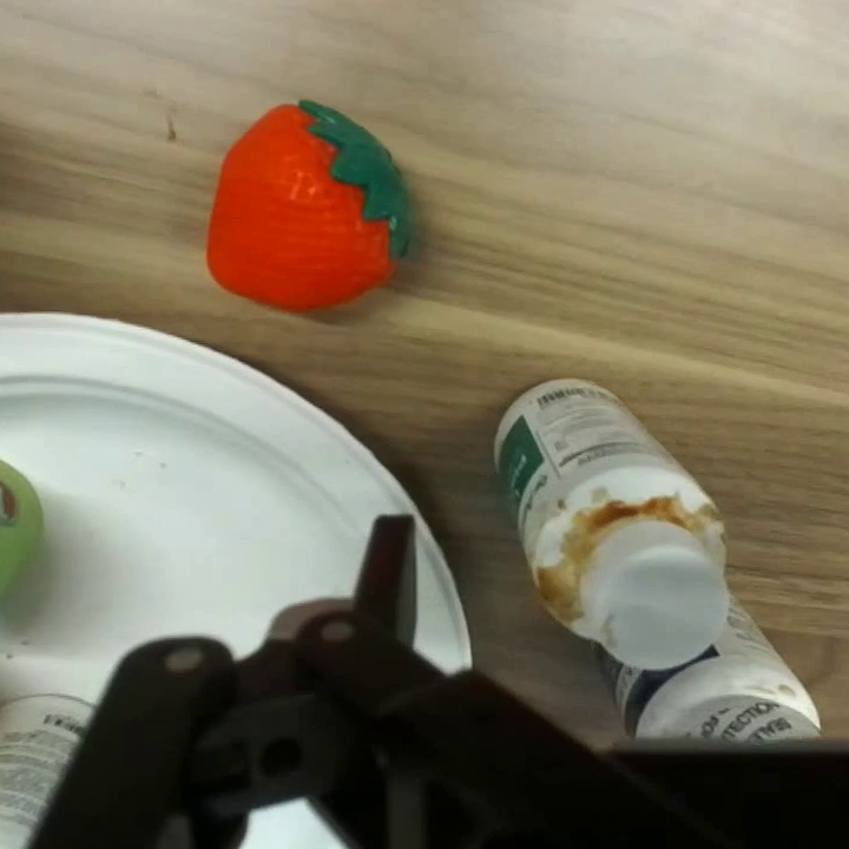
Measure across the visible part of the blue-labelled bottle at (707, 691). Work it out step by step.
True span ≈ 4.3 cm
Edges: (625, 723), (784, 662)
Span in pixels = √((784 - 625)² + (723 - 662)²) = 170 px
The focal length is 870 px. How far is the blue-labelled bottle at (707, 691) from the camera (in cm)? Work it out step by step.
Distance = focal length · true span / span in pixels = 870 · 4.3 / 170 = 22.0 cm
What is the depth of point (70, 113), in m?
0.215
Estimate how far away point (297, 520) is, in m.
0.248
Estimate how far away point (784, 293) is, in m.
0.246
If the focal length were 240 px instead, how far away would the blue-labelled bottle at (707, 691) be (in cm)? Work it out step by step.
Distance = focal length · true span / span in pixels = 240 · 4.3 / 170 = 6.1 cm
